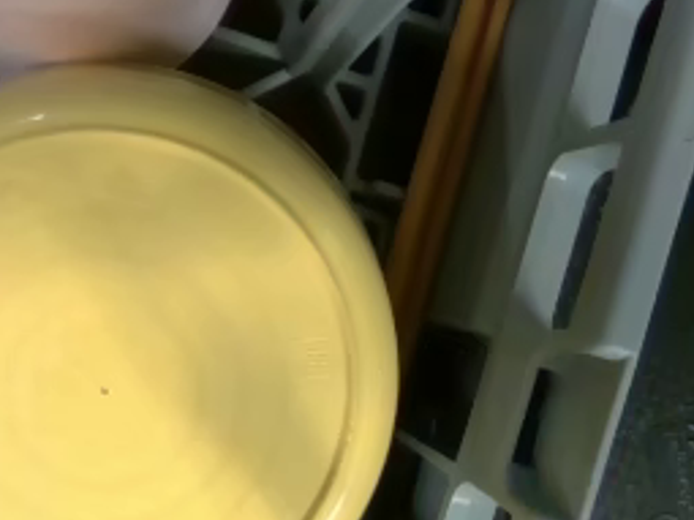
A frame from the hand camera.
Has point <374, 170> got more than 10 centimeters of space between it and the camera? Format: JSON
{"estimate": true}
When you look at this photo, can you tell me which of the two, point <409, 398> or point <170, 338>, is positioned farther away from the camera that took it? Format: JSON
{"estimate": "point <409, 398>"}
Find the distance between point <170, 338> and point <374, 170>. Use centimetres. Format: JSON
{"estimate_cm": 10.6}
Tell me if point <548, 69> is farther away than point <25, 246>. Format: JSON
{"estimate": true}
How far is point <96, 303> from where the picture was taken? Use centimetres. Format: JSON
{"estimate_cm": 13.7}
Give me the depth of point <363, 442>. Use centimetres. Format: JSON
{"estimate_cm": 14.7}
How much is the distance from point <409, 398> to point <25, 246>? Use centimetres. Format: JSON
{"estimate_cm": 11.9}
